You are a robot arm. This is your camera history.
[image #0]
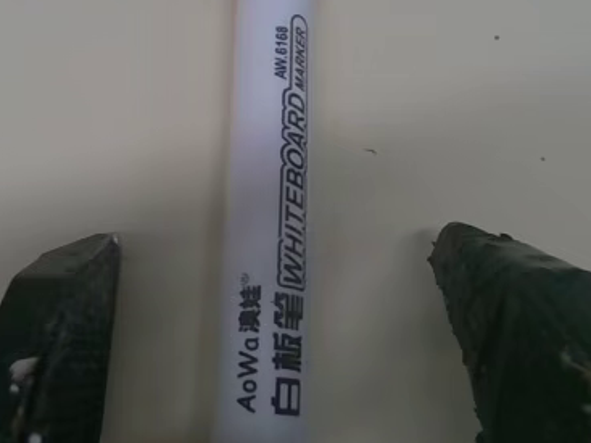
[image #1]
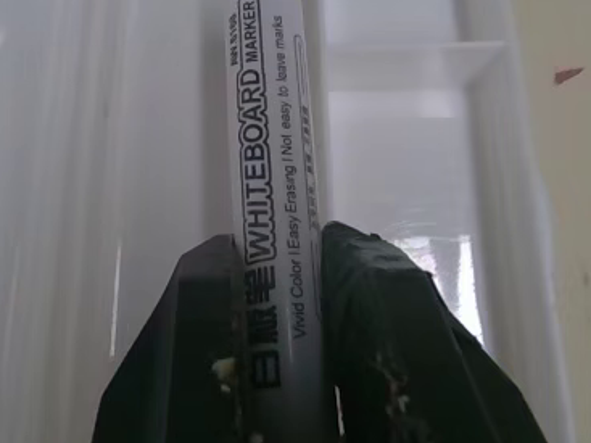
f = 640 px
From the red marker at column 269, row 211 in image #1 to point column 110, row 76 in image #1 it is 73 millimetres.
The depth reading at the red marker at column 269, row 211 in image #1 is 94 millimetres.
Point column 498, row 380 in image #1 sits 67 millimetres from the camera.
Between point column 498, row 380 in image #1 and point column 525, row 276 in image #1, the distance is 74 millimetres.
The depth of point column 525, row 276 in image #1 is 136 millimetres.
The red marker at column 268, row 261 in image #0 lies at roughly 96 millimetres from the camera.
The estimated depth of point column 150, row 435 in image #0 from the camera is 98 millimetres.
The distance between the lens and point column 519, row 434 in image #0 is 79 millimetres.
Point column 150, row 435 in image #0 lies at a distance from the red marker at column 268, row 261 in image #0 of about 33 millimetres.
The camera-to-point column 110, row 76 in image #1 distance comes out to 145 millimetres.
